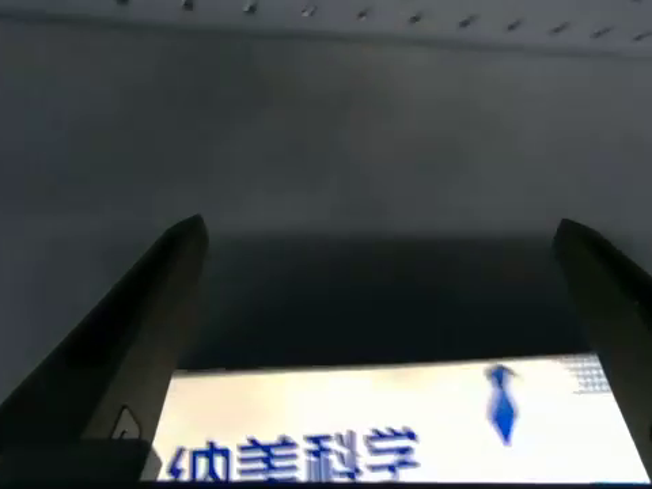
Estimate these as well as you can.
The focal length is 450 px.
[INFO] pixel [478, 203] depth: 193 millimeters
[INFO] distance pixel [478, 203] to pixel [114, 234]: 146 millimeters
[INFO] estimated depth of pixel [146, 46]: 183 millimeters
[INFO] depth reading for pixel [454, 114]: 203 millimeters
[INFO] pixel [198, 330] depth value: 162 millimeters
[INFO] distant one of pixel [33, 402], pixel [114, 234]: Pixel [114, 234]
